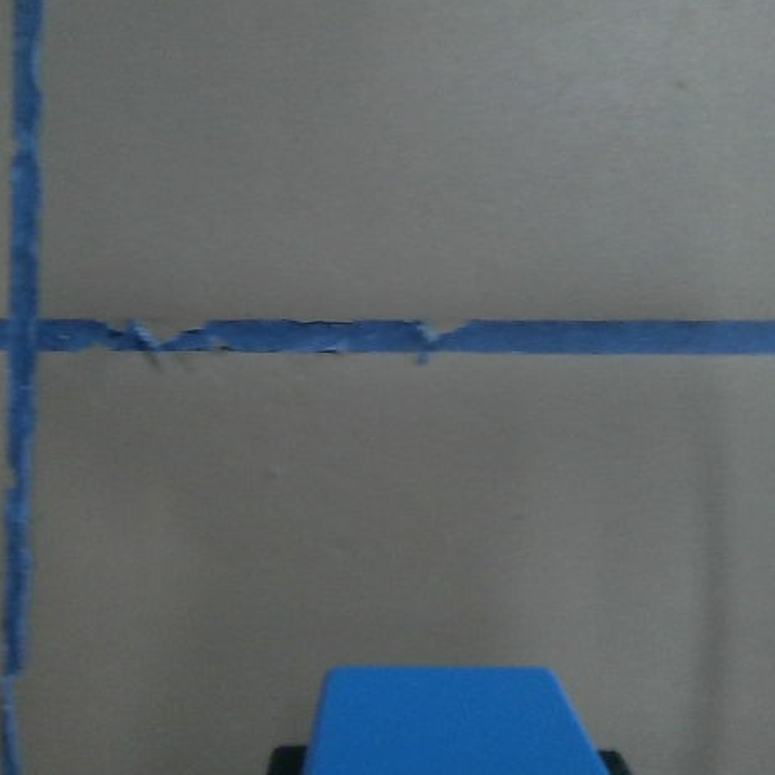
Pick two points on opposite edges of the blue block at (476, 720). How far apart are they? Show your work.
True size ≈ 4.7 cm
Endpoints: (316, 720), (578, 720)
Apparent size = 578 − 316 = 262 px
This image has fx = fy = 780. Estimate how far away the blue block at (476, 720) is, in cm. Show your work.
Distance = focal length × true size / apparent size = 780 × 4.7 / 262 = 14.0 cm
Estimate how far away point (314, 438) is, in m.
0.236
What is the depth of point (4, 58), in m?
0.250
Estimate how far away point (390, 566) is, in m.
0.232
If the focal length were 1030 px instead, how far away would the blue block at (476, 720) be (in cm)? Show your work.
Distance = focal length × true size / apparent size = 1030 × 4.7 / 262 = 18.5 cm
